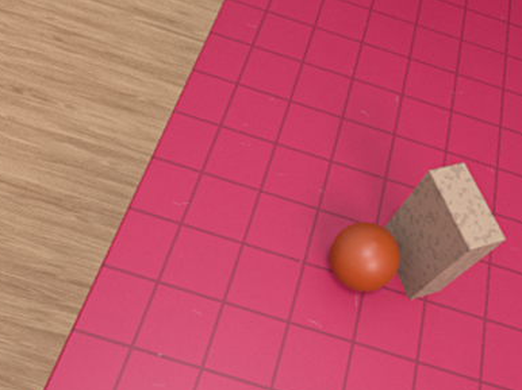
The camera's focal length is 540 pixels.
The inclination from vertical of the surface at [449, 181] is 90°.
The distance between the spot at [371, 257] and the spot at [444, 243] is 4.1 centimeters.
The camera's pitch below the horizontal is 60°.
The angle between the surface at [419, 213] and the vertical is 0°.
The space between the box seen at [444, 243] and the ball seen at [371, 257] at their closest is 0.5 centimeters.
